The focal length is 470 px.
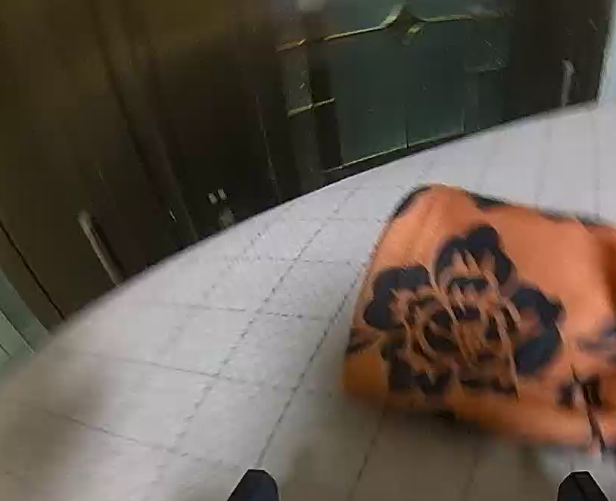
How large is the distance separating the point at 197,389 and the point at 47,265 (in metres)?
0.44

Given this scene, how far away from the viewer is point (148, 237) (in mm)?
520

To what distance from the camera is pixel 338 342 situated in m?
0.15

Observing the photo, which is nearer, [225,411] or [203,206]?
[225,411]

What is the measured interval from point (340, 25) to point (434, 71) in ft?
0.46

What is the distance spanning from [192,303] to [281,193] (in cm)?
39.1

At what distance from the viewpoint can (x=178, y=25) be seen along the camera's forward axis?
0.40m

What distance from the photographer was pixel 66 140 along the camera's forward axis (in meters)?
0.42

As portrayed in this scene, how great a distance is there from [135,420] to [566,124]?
0.28 m

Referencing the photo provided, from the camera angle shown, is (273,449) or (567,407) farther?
(273,449)

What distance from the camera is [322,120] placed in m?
0.52

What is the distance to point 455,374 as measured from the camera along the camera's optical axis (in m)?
0.12

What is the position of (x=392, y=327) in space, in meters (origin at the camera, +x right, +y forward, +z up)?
(0.025, 0.132, -0.022)

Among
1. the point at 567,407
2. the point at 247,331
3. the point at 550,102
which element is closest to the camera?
the point at 567,407

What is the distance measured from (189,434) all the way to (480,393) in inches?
3.48

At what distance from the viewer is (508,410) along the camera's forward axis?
0.11 metres

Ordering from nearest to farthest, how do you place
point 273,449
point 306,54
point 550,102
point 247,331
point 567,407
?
point 567,407, point 273,449, point 247,331, point 306,54, point 550,102

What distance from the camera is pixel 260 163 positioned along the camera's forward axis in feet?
1.72

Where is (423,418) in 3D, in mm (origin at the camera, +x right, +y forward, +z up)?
(33, 124, -49)

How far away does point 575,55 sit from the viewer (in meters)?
0.55

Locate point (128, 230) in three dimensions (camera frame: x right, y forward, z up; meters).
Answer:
(-0.207, 0.504, 0.030)

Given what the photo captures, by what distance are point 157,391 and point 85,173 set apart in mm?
377
